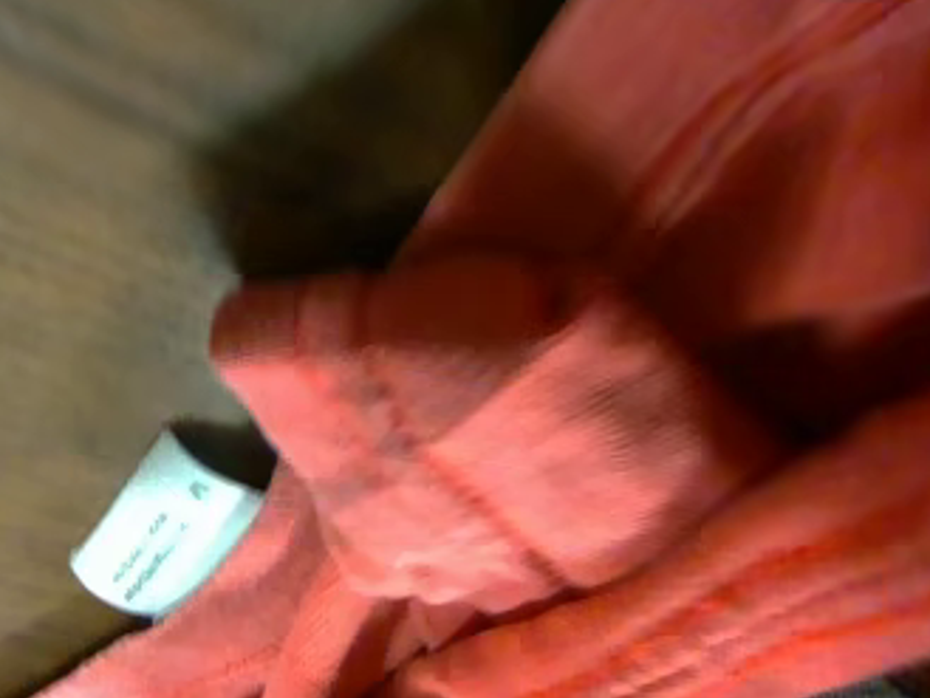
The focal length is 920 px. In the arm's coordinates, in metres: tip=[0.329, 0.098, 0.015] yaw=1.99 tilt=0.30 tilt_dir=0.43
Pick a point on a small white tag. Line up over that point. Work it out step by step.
Small white tag: pixel (173, 527)
Going straight down, the gripper lands at: (336, 565)
Offset right in the picture ≈ -0.021 m
Offset up in the picture ≈ -0.008 m (measured parallel to the ground, though from here the point appears above the landing spot)
Picture right, in the arm's axes = (cos(yaw), sin(yaw)) = (cos(1.99), sin(1.99)) = (-0.407, 0.913)
Picture up, in the arm's axes = (-sin(yaw), cos(yaw)) = (-0.913, -0.407)
Move = offset right × picture right + offset up × picture up = -0.021 × (-0.407, 0.913) + (-0.008) × (-0.913, -0.407) = (0.016, -0.016) m
New position = tip + move = (0.329, 0.098) + (0.016, -0.016) = (0.345, 0.082) m
Distance to move = √(0.016² + (-0.016)²) = 0.023 m
Lined up before moving (within 0.02 m)? 0.023 ≥ 0.02, so no
